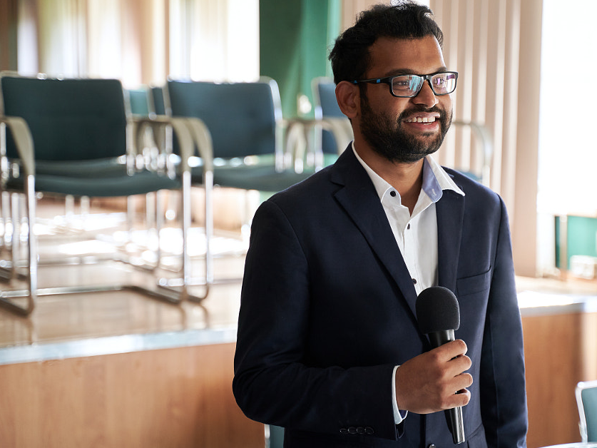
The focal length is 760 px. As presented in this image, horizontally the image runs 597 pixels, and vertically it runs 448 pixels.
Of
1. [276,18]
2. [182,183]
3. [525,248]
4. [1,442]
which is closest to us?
[1,442]

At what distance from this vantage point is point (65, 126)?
3.34 meters

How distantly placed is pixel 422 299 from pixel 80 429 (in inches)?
60.2

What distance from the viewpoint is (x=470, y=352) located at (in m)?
1.18

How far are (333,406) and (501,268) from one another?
1.30ft

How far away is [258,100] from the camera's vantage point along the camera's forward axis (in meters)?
3.76

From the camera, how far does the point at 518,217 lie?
3709mm

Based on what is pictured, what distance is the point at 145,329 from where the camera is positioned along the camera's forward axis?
2.40 meters

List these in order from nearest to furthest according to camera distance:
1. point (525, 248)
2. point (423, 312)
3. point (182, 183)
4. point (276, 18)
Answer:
point (423, 312)
point (182, 183)
point (525, 248)
point (276, 18)

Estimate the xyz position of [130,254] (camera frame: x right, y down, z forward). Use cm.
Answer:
(-95, 17, 434)

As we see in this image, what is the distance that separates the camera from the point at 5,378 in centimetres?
213

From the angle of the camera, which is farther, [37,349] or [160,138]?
[160,138]

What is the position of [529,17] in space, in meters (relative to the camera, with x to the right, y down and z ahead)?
(1.09, -0.98, 3.59)

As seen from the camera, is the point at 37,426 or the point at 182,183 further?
the point at 182,183

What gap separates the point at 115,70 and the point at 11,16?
283 centimetres

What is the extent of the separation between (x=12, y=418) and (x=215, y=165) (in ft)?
5.61

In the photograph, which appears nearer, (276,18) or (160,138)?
(160,138)

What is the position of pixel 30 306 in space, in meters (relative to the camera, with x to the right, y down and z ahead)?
(-0.92, 0.28, 2.65)

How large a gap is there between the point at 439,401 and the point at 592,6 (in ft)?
10.5

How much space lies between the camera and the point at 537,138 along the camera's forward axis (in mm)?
3616

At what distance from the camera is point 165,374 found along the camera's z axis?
2.35 metres

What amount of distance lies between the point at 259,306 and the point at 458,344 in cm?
29

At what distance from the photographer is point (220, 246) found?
4.69 meters
